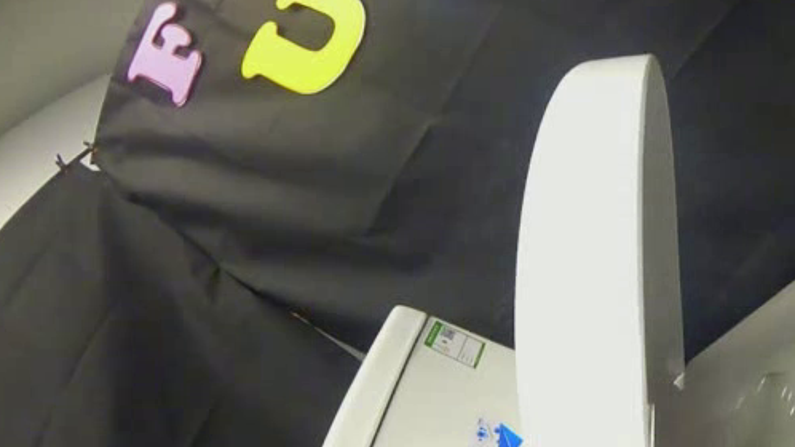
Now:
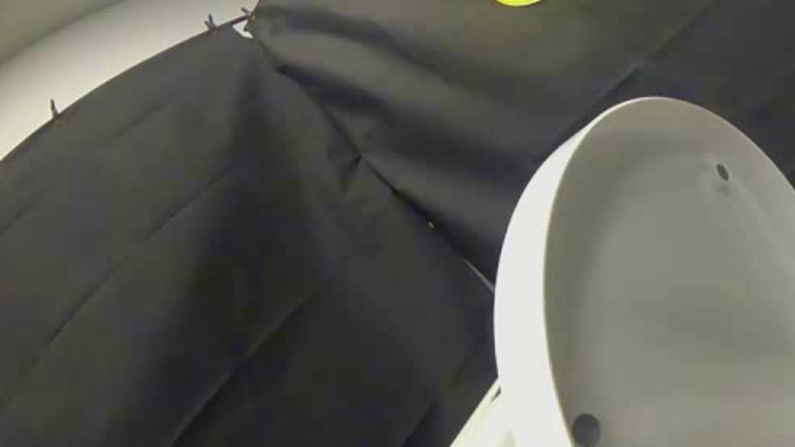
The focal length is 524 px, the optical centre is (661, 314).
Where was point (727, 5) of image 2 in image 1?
[486, 47]
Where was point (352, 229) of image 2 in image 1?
[230, 333]
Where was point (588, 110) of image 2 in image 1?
[398, 178]
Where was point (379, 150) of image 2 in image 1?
[233, 258]
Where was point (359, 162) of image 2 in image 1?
[219, 272]
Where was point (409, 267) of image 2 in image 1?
[287, 355]
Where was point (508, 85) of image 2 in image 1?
[322, 169]
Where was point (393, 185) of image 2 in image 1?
[253, 287]
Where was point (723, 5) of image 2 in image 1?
[484, 48]
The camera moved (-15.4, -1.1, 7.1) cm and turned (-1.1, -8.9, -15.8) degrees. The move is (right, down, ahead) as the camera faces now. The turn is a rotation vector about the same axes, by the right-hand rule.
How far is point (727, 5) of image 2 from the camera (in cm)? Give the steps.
Same point in image 1: (486, 47)
Lens distortion: too large to triangulate
Estimated depth: about 82.5 cm
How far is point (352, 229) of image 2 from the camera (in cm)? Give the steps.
Same point in image 1: (230, 333)
Lens distortion: too large to triangulate
Estimated depth: about 100.5 cm
